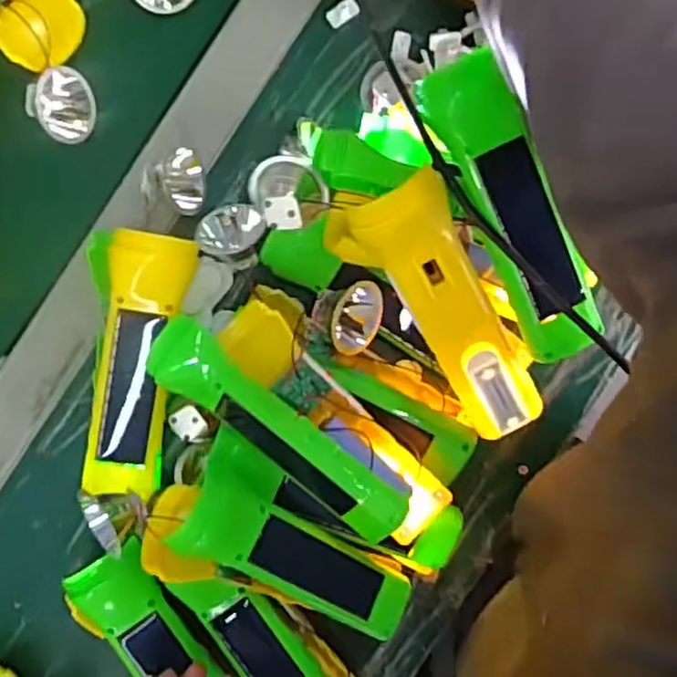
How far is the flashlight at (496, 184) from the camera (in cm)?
36.5
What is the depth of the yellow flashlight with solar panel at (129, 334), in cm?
42.8
